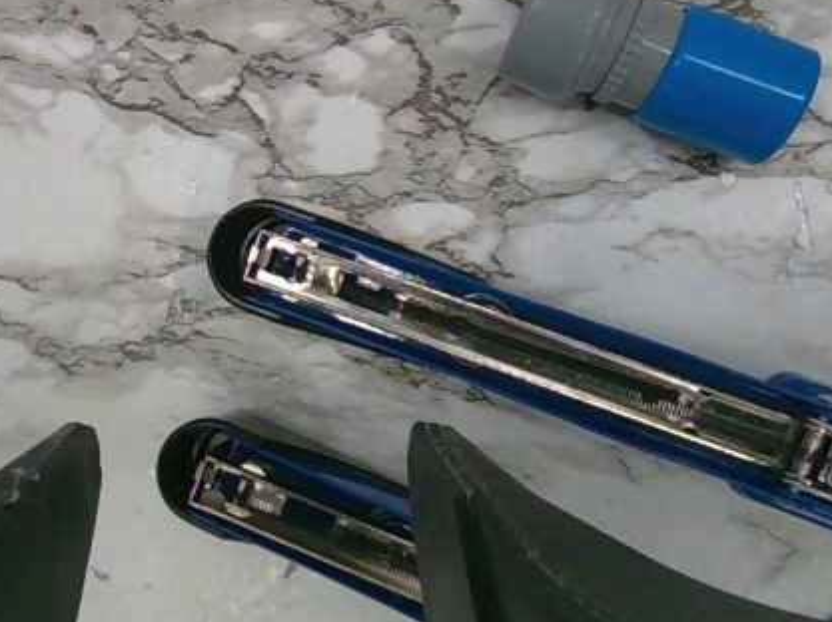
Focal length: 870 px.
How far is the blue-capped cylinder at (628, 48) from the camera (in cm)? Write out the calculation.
True span ≈ 6.4 cm
Endpoints: (523, 5), (800, 118)
Span in the image = √((800 − 523)² + (118 − 5)²) = 299 px
Depth = focal length × true span / span in the image = 870 × 6.4 / 299 = 18.6 cm
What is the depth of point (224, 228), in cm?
22.5
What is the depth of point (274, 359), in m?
0.233
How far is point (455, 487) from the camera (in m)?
0.111
